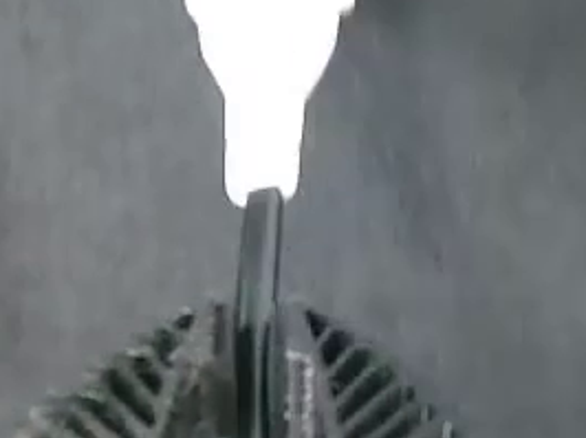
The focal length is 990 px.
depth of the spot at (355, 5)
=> around 6.5 inches
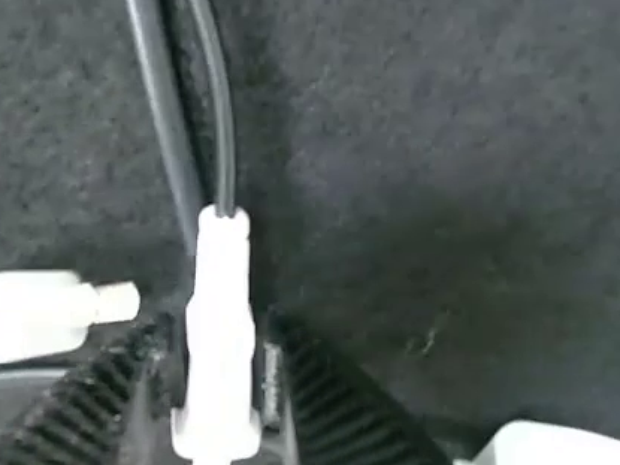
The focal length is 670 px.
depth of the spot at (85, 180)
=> around 4.3 inches
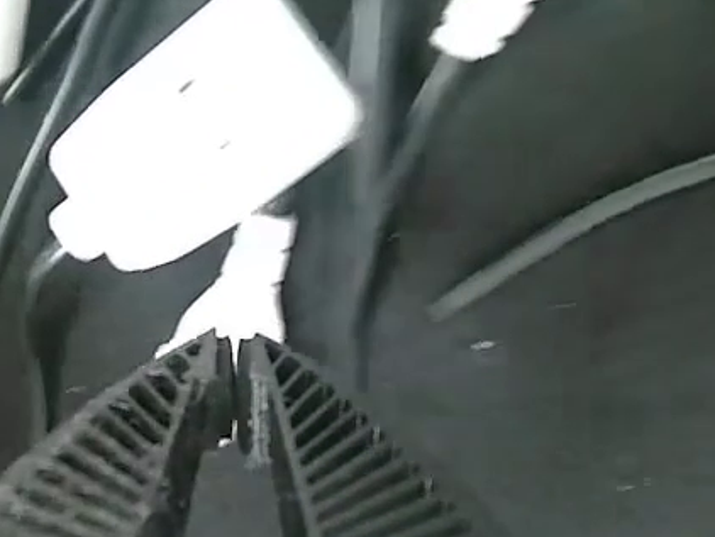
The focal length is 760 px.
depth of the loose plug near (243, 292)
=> around 6.1 inches
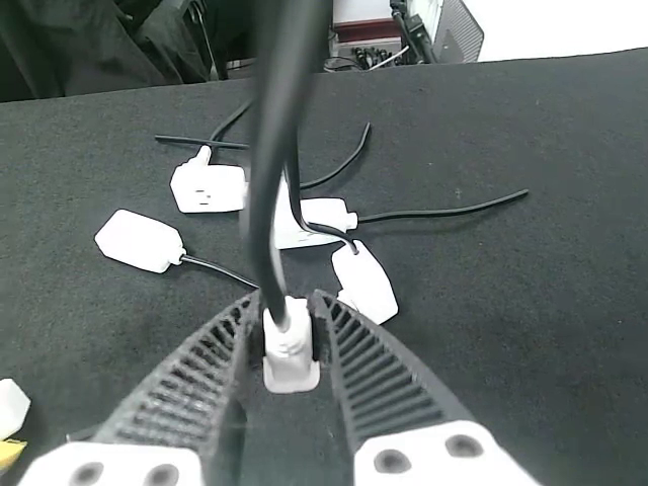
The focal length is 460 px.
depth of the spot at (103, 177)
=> around 13.0 inches
